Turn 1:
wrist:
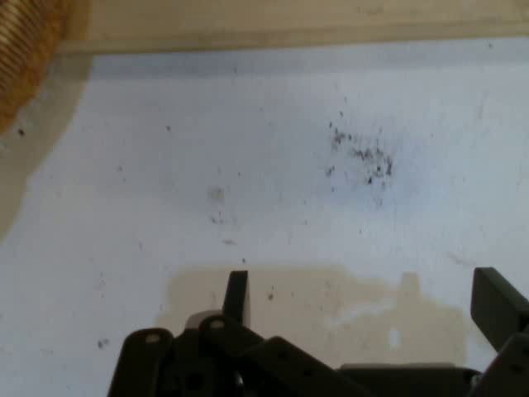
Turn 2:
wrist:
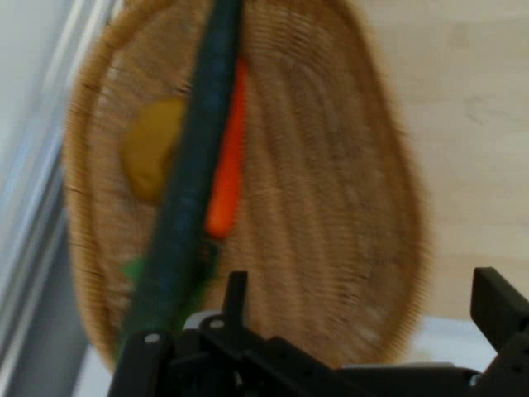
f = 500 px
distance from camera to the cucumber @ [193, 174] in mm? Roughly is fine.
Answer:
360 mm
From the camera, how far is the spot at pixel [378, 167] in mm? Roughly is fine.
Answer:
385 mm
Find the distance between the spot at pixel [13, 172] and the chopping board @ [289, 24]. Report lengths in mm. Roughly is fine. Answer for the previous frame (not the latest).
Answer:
156 mm
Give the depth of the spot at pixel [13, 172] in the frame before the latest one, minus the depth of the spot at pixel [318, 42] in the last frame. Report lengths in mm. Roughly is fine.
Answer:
-179 mm
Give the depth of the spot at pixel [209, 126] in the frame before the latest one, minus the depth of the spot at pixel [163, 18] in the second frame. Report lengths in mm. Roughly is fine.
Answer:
-207 mm
